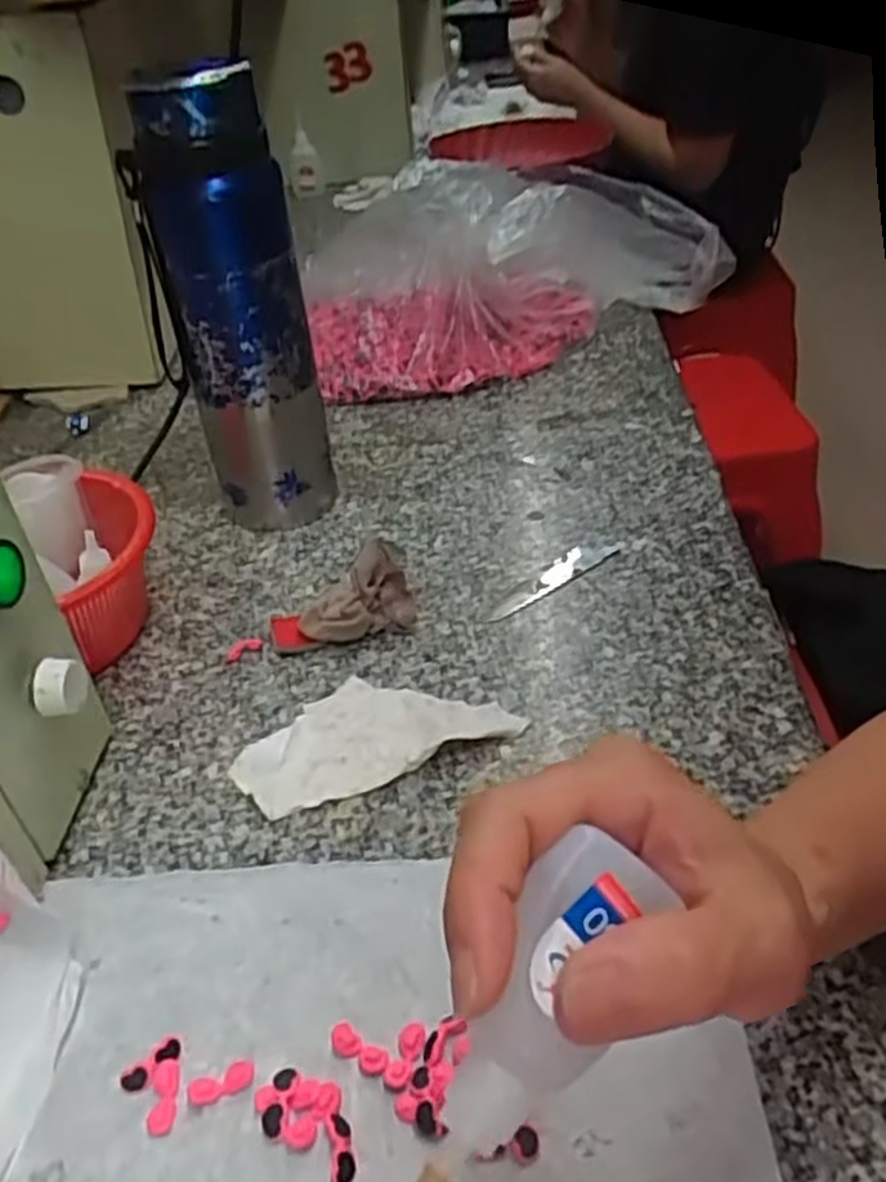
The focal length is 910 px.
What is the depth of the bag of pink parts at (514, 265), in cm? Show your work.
Edge pixels: (307, 317), (726, 242)
True size across the view ≈ 38.6 cm
Size in pixels = √((726 - 307)² + (317 - 242)²) = 426 px
Distance from the camera = focal length · true size / size in pixels = 910 · 38.6 / 426 = 82.5 cm
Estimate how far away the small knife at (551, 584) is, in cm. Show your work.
Edge pixels: (487, 622), (621, 542)
True size across the view ≈ 9.6 cm
Size in pixels = √((621 - 487)² + (622 - 542)²) = 156 px
Distance from the camera = focal length · true size / size in pixels = 910 · 9.6 / 156 = 56.0 cm
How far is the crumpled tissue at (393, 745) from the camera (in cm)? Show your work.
Edge pixels: (249, 797), (496, 704)
True size across the view ≈ 13.5 cm
Size in pixels = √((496 - 249)² + (797 - 704)²) = 264 px
Distance from the camera = focal length · true size / size in pixels = 910 · 13.5 / 264 = 46.5 cm
